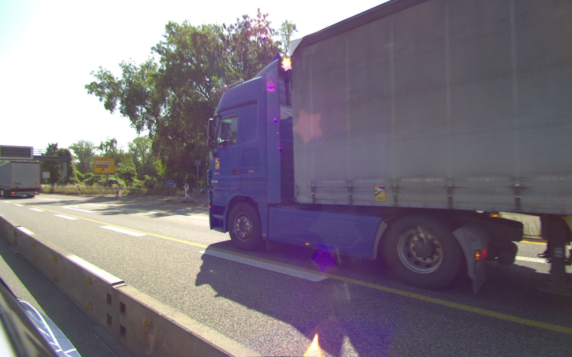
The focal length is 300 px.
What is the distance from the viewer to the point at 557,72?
10.1 feet

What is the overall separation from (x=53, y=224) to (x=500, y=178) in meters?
13.6

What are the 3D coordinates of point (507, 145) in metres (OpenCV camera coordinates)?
(2.55, -0.36, 3.36)

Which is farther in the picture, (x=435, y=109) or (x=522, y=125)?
(x=435, y=109)

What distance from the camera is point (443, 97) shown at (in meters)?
3.79

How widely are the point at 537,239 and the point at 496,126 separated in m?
1.28

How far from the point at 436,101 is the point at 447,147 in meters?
0.59

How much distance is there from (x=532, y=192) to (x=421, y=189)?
1.12 metres

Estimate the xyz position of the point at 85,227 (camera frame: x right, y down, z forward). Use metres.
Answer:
(-6.80, 1.68, 10.30)

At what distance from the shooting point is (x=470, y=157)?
357cm

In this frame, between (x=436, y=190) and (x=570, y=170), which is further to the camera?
(x=436, y=190)

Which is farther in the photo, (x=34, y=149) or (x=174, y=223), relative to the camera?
(x=34, y=149)

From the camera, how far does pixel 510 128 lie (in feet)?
10.9

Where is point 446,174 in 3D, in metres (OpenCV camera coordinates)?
(2.08, -0.04, 3.75)

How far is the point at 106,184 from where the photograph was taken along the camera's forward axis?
40038mm

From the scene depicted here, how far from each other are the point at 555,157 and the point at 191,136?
2969 centimetres

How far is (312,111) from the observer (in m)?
5.14

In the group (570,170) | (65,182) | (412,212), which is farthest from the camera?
(65,182)

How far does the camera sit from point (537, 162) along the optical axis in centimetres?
318

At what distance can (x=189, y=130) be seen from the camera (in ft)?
98.4

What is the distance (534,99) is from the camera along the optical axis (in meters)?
3.22

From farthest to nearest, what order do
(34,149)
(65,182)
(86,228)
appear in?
(65,182), (34,149), (86,228)

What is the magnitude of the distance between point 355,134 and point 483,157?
1.69 m
